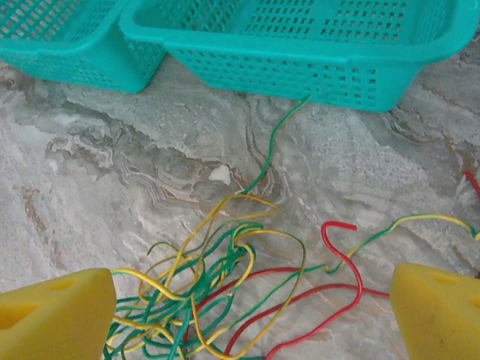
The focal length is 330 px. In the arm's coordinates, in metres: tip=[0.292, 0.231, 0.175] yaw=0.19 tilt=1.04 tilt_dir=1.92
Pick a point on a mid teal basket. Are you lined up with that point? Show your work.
Mid teal basket: at (258, 23)
Where the gripper would land if lowered vertically: (314, 331)
Offset right in the image ~ -0.024 m
Offset up in the image ~ 0.319 m
Image right, in the arm's axes = (cos(yaw), sin(yaw)) = (cos(0.19), sin(0.19)) = (0.982, 0.189)
Image up, in the arm's axes = (-sin(yaw), cos(yaw)) = (-0.189, 0.982)
Move = offset right * image right + offset up * image up = -0.024 * (0.982, 0.189) + 0.319 * (-0.189, 0.982) = (-0.084, 0.309) m
New position = tip + move = (0.292, 0.231) + (-0.084, 0.309) = (0.208, 0.540) m
Length of the move = sqrt((-0.084)**2 + 0.309**2) = 0.320 m
Lined up (within 0.02 m)? 0.320 >= 0.02, so no
